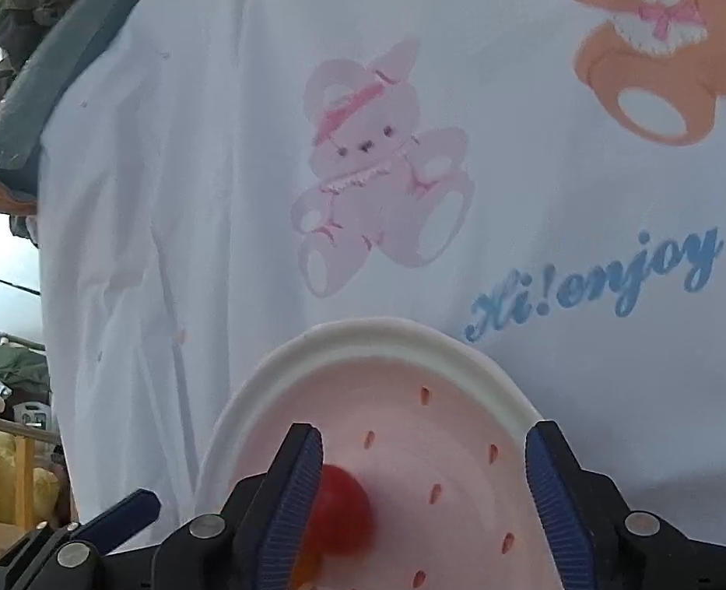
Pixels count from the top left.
[request] the point at [373, 122] vs the point at [140, 161], which is further away
[reply] point at [140, 161]
[request] Taking the point at [647, 422] as the closer one, how much farther is the point at [587, 134]? In centimetres, please.
[reply] 3.8
[request] If I'm looking through this camera, how far away is the point at [347, 152]? In centimetres, please.
[reply] 25.5
[request] Which one is deeper in the image, the point at [486, 530] or the point at [128, 331]?
[reply] point at [128, 331]
